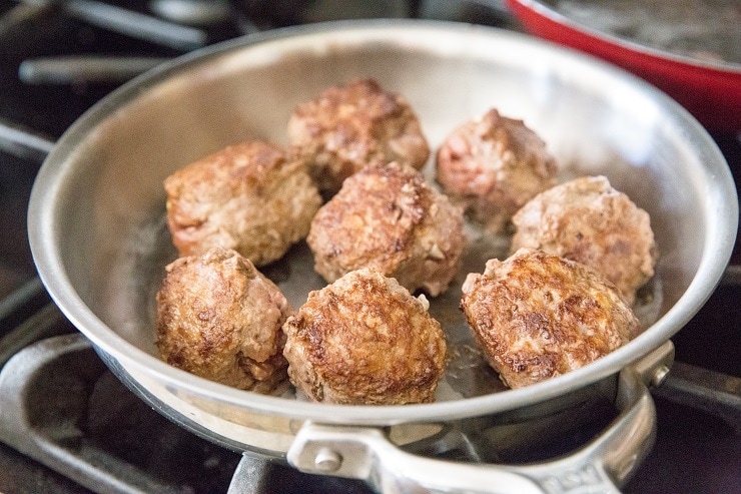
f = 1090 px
[request] i need the depth for the meatball at x=543, y=317
[reply] Depth: 16.7 in.
[request] From the camera, how far is the spot at x=603, y=197?
[reply] Around 18.8 in.
[request] How far is the meatball at x=543, y=317 away from the spot at x=611, y=250?
[reply] About 2.6 in, straight-line.
[request] how far is the spot at x=603, y=197 from the spot at x=118, y=290 in real life
[reply] Around 8.8 in, point to point.
[request] How far away from the viewer does the spot at x=118, y=290 sit?
[reply] It's 19.8 in away.
